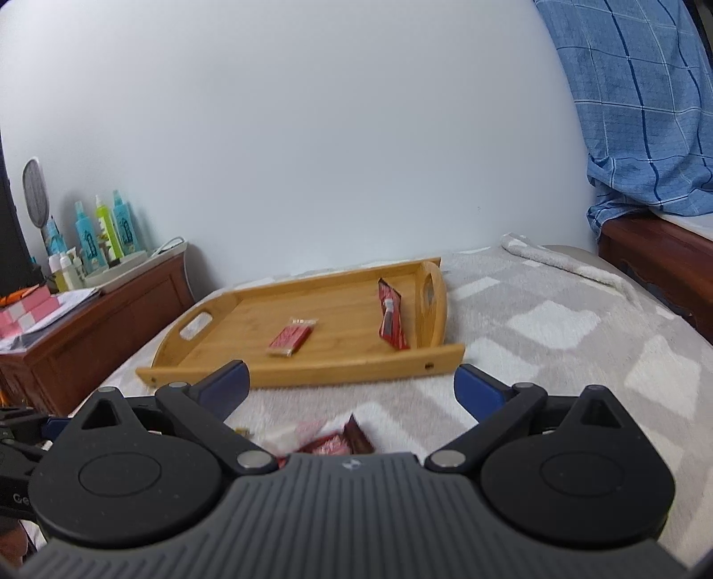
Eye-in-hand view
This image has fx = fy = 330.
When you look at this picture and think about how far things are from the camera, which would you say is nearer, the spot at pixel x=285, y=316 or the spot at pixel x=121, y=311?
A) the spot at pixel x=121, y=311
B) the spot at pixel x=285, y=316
B
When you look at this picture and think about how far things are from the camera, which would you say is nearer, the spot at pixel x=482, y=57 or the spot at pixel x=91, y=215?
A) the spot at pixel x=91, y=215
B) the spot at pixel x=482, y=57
B
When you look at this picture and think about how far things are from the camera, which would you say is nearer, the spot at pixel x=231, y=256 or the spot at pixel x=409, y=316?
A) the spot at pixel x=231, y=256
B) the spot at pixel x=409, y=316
B
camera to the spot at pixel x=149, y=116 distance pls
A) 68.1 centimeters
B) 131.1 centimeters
A
